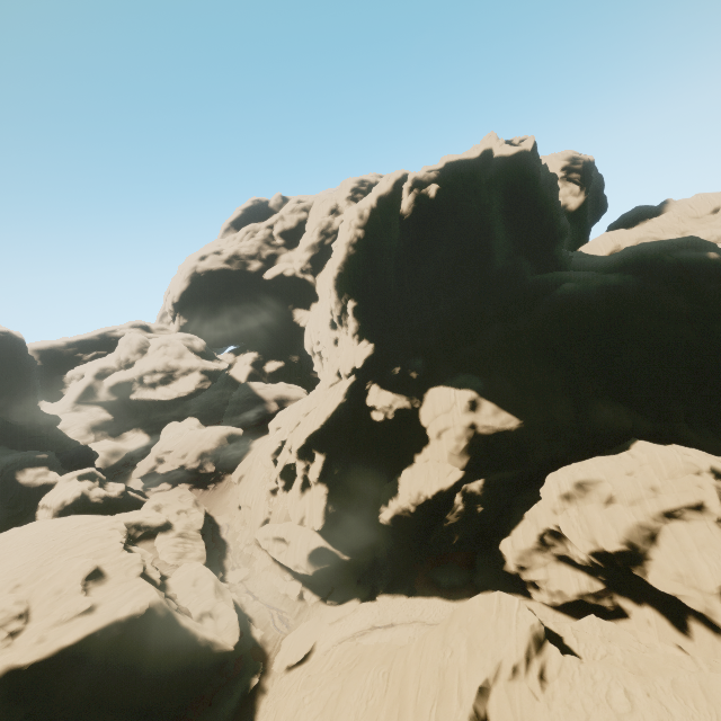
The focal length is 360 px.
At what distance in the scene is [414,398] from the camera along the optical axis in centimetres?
4041

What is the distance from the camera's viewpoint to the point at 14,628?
85.7ft

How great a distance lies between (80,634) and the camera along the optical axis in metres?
26.5

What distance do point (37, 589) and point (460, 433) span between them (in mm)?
38663

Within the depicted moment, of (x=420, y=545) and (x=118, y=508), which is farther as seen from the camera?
(x=118, y=508)

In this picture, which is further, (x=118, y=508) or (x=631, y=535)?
(x=118, y=508)

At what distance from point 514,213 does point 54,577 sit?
2421 inches

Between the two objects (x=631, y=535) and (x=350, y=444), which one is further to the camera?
(x=350, y=444)

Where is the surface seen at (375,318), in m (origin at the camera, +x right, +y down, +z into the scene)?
(1.87, -5.19, 44.28)

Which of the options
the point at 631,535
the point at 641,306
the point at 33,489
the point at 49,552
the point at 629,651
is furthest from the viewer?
the point at 33,489

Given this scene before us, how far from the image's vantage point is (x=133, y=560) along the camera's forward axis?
3431cm

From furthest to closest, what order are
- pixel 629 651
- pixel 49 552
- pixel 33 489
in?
pixel 33 489, pixel 49 552, pixel 629 651

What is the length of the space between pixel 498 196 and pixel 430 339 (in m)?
20.7

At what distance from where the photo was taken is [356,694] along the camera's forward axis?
18.5 meters

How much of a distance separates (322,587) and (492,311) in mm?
37674

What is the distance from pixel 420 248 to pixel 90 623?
144 ft

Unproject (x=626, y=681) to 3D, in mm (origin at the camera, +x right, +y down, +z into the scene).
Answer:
(9960, 11982, 13477)

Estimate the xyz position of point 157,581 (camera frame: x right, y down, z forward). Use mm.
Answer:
(-19918, 21684, 35312)

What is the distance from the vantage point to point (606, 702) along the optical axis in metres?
13.0

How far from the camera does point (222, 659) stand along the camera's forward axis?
31.1 metres

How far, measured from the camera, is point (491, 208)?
144 ft

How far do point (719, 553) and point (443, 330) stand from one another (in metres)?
30.4

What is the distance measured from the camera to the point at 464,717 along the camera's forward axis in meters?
13.5
